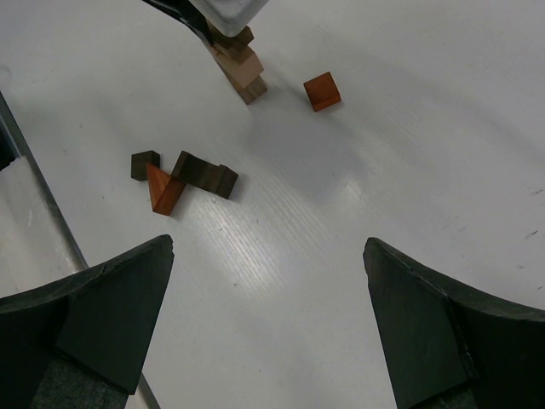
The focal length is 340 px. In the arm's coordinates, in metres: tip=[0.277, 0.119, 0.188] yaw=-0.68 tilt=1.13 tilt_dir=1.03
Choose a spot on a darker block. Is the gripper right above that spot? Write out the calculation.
Darker block: pixel (139, 159)
Going straight down, the gripper lands at: (329, 265)
Error right in the image ≈ -0.214 m
Error up in the image ≈ 0.124 m
Image right, in the arm's axes = (cos(yaw), sin(yaw)) = (cos(-0.68), sin(-0.68)) = (0.778, -0.629)
Image up, in the arm's axes = (-sin(yaw), cos(yaw)) = (0.629, 0.778)
Move = error right × image right + error up × image up = -0.214 × (0.778, -0.629) + 0.124 × (0.629, 0.778) = (-0.088, 0.231) m
New position = tip + move = (0.277, 0.119) + (-0.088, 0.231) = (0.189, 0.350) m
Distance to move = √((-0.088)² + 0.231²) = 0.247 m
Lined up (within 0.02 m)? 0.247 ≥ 0.02, so no
